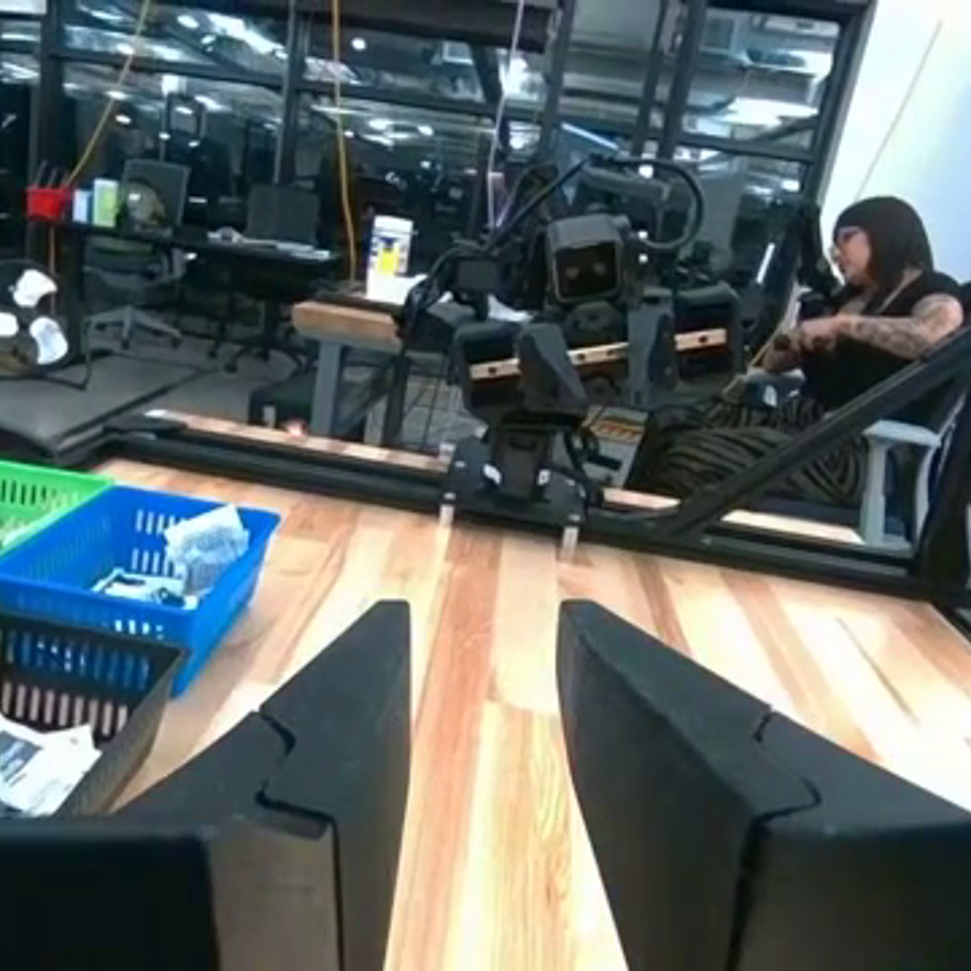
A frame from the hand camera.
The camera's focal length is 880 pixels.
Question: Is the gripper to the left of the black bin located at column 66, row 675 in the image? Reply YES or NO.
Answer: NO

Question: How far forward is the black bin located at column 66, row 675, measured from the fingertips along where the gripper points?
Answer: 0.243 m

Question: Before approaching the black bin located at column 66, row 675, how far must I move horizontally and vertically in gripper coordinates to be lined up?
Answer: 0.166 m left / 0.155 m down

